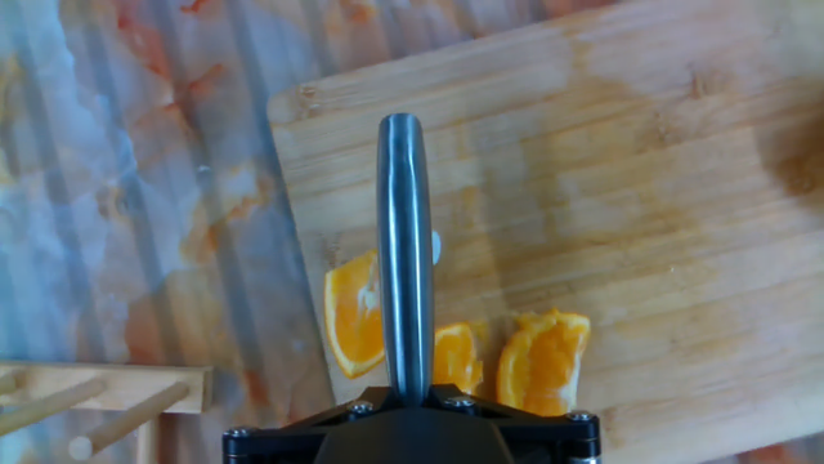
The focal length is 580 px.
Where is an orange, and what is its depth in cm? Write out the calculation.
Pixel: (538, 365)
Edges: (502, 353), (578, 368)
Span in the image = sqrt((578 - 502)^2 + (368 - 353)^2) = 77 px
Real span: about 3.7 cm
Distance = focal length * real span / span in the image = 580 * 3.7 / 77 = 27.9 cm
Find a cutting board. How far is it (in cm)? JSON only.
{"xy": [622, 120], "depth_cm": 31.2}
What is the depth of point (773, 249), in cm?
31.1
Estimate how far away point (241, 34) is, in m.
0.33
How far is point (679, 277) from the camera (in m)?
0.31
